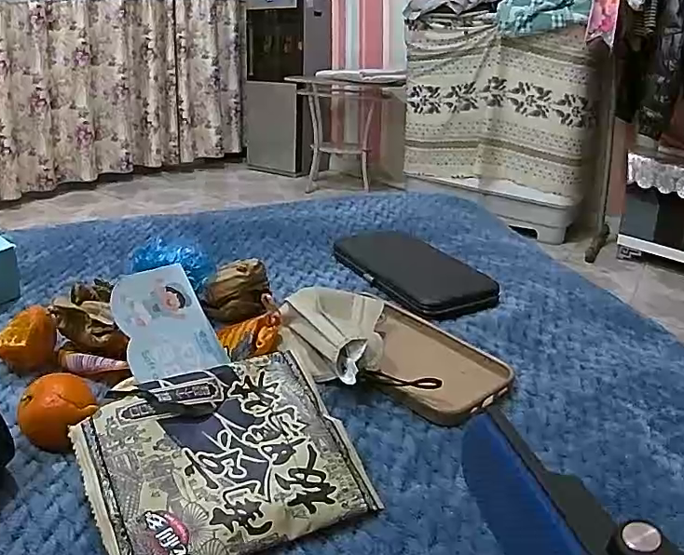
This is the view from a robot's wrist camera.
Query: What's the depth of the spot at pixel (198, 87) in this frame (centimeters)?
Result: Looks like 292.2 cm.
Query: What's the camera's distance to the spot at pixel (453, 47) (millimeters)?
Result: Its depth is about 2149 mm.
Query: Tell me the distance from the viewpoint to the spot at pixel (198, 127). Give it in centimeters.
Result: 298.6 cm.
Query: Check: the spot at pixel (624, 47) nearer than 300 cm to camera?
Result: yes
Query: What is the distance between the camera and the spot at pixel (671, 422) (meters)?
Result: That's 0.311 m.
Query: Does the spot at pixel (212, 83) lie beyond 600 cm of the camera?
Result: no
